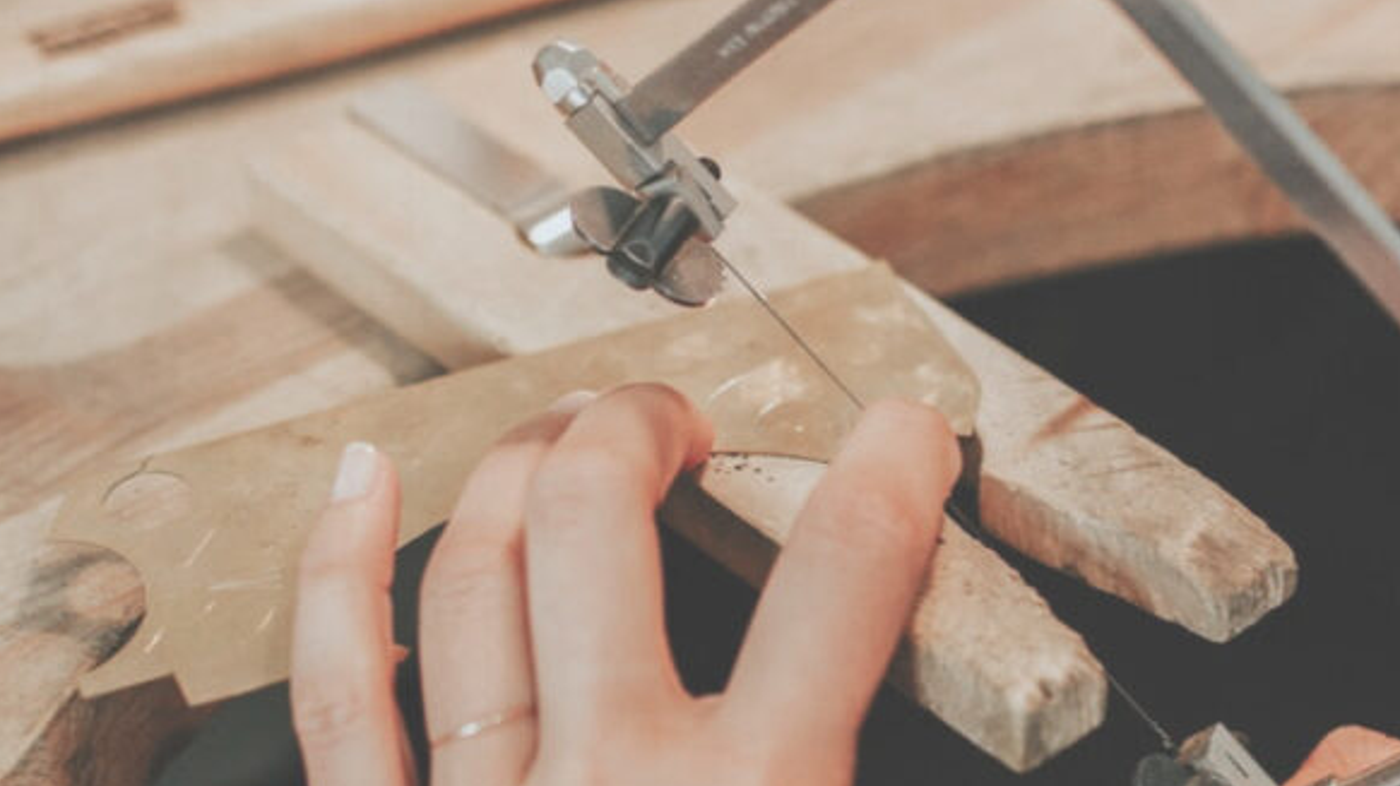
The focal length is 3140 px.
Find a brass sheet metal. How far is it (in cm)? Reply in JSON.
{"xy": [441, 429], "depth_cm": 48.1}
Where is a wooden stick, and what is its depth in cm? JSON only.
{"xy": [179, 49], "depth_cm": 55.5}
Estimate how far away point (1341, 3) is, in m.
0.58
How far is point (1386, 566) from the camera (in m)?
0.67
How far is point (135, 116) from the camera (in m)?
0.56
